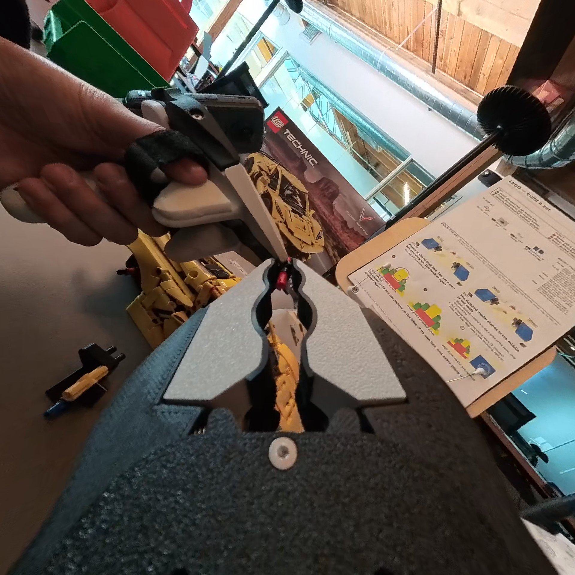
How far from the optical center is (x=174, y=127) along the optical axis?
0.504ft

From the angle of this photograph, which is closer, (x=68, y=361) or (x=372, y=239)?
(x=68, y=361)

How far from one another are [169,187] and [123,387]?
4.41 inches

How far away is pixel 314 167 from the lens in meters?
0.544

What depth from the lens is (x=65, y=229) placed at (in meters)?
0.144

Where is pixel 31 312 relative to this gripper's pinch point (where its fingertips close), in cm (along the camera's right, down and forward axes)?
(-16.7, 3.1, 0.6)

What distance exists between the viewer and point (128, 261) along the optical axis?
0.779 ft

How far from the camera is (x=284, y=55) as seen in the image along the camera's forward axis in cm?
489.0

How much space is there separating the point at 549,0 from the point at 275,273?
2.318 m

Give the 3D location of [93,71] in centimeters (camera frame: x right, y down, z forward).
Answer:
(-30.9, -34.4, 38.4)

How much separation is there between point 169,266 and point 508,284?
0.553 m

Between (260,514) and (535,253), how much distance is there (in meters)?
0.640

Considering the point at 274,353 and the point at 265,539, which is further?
the point at 274,353

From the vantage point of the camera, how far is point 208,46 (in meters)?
2.889

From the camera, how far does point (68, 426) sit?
13.6 cm

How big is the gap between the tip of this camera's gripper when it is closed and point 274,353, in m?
0.147

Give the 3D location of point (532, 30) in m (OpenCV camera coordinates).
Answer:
(1.395, -1.462, 1.373)

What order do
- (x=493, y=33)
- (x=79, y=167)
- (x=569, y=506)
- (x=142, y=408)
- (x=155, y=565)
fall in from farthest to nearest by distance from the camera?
(x=493, y=33) > (x=569, y=506) > (x=79, y=167) > (x=142, y=408) > (x=155, y=565)

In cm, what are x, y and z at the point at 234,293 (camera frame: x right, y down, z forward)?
(-2.3, 0.3, 10.4)

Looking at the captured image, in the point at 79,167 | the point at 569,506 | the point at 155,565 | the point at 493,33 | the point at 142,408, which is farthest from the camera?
the point at 493,33

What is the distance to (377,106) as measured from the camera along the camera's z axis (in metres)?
3.939

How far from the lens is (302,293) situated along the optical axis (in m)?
0.103

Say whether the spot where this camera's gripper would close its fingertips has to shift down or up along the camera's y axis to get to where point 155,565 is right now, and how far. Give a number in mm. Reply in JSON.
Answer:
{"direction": "down", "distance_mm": 58}

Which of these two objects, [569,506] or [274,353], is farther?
[569,506]

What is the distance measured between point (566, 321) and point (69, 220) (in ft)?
2.164

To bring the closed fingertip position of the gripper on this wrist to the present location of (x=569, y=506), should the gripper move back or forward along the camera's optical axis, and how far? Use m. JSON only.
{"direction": "forward", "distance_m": 0.284}

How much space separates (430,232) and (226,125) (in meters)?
0.444
